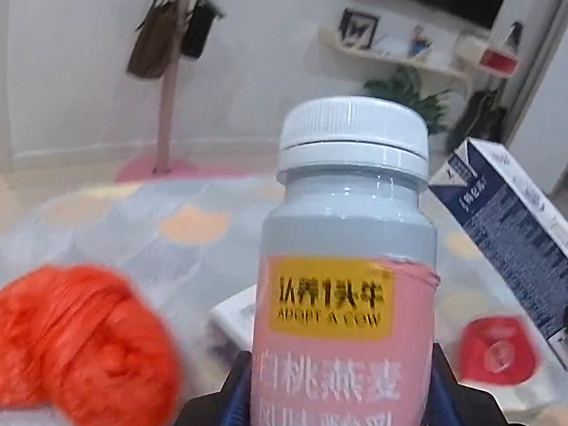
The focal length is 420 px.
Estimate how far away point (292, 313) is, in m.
0.09
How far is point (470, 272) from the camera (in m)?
0.39
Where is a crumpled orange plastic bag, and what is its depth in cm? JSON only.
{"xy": [70, 350], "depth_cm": 16.7}
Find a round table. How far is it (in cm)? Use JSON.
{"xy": [23, 241], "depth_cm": 24.9}
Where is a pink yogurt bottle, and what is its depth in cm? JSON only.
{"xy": [342, 350], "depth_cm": 8.7}
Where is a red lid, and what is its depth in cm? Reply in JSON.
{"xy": [498, 350], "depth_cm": 27.4}
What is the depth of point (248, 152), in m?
1.89
